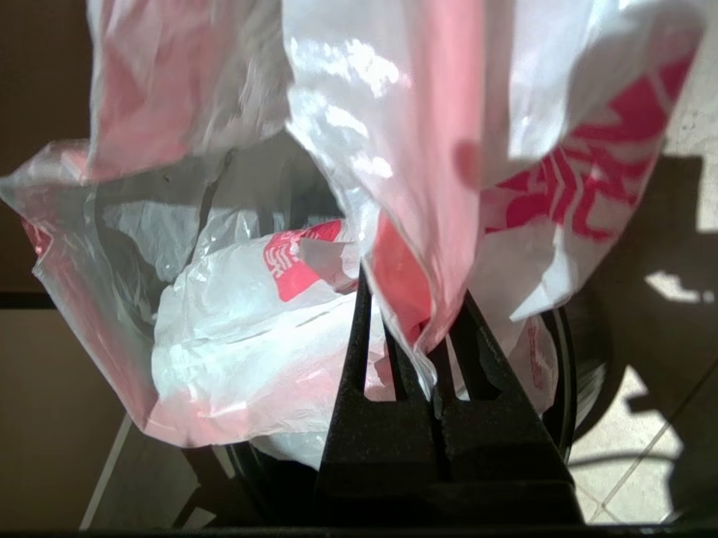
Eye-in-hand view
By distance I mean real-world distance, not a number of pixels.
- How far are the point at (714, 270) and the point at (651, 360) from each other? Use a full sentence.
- The point at (651, 360) lies at a distance from the point at (714, 270) of about 92 millimeters.
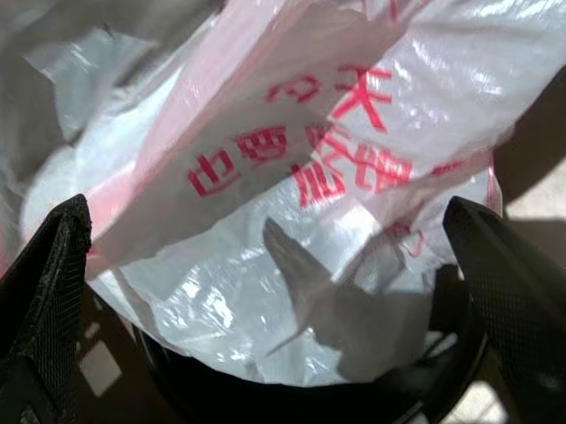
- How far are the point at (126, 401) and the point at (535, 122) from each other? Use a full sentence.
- The point at (535, 122) lies at a distance from the point at (126, 401) of about 637 millimeters.
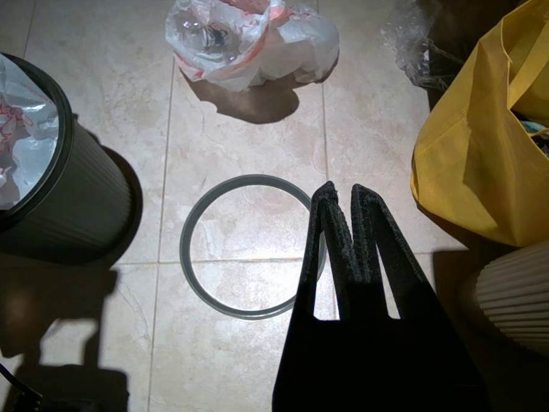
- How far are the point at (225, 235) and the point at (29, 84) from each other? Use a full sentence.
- The point at (29, 84) lies at a distance from the point at (225, 235) of about 410 millimeters.
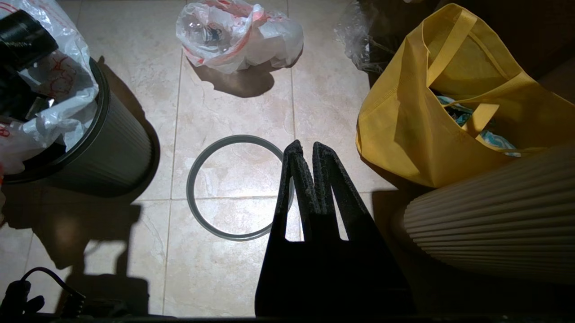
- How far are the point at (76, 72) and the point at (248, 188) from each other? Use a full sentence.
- The point at (248, 188) lies at a distance from the point at (76, 72) of about 462 millimeters.
